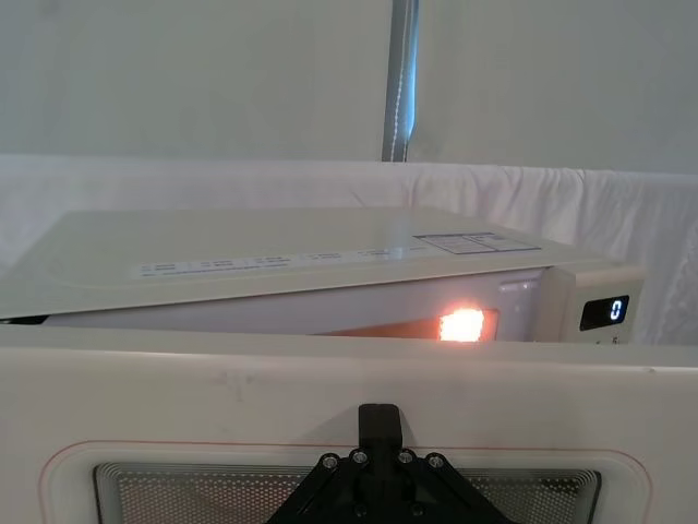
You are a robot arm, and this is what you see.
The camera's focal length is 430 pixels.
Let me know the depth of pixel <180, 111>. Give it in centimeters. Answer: 72.3 centimeters
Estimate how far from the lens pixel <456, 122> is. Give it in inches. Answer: 35.8 inches
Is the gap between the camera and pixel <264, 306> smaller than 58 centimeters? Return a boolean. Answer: true
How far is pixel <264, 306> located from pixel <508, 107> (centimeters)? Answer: 88.0 centimeters
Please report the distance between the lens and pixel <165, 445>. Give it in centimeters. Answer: 16.4 centimeters
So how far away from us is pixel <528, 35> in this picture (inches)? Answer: 35.3 inches
